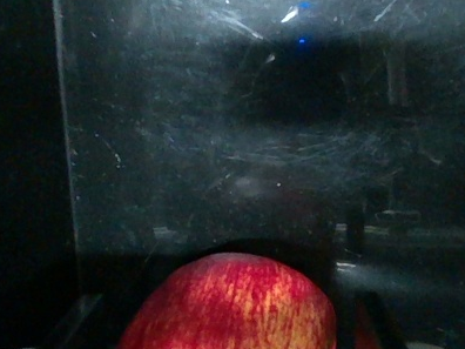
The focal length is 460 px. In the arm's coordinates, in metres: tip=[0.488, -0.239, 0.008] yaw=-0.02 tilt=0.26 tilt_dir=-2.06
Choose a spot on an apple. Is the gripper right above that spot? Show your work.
Apple: at (224, 331)
Spot straight below the gripper: (238, 283)
Error right in the picture ≈ 0.004 m
Error up in the picture ≈ 0.016 m (as if seen from straight overhead; perspective puts the point's pixel below the landing spot)
Picture right, in the arm's axes = (cos(yaw), sin(yaw)) = (cos(-0.02), sin(-0.02)) = (1.000, -0.020)
Picture up, in the arm's axes = (-sin(yaw), cos(yaw)) = (0.020, 1.000)
Move = error right × picture right + error up × picture up = 0.004 × (1.000, -0.020) + 0.016 × (0.020, 1.000) = (0.004, 0.016) m
Target = tip + move = (0.488, -0.239) + (0.004, 0.016) = (0.492, -0.223) m
Distance to move = √(0.004² + 0.016²) = 0.016 m
Lined up (within 0.02 m)? 0.016 < 0.02, so yes
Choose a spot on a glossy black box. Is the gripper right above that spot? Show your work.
Glossy black box: at (269, 82)
Spot straight below the gripper: (238, 283)
Error right in the picture ≈ 0.013 m
Error up in the picture ≈ 0.079 m
Picture right, in the arm's axes = (cos(yaw), sin(yaw)) = (cos(-0.02), sin(-0.02)) = (1.000, -0.020)
Picture up, in the arm's axes = (-sin(yaw), cos(yaw)) = (0.020, 1.000)
Move = error right × picture right + error up × picture up = 0.013 × (1.000, -0.020) + 0.079 × (0.020, 1.000) = (0.015, 0.079) m
Target = tip + move = (0.488, -0.239) + (0.015, 0.079) = (0.503, -0.160) m
Distance to move = √(0.015² + 0.079²) = 0.080 m
Lined up (within 0.02 m)? 0.080 ≥ 0.02, so no
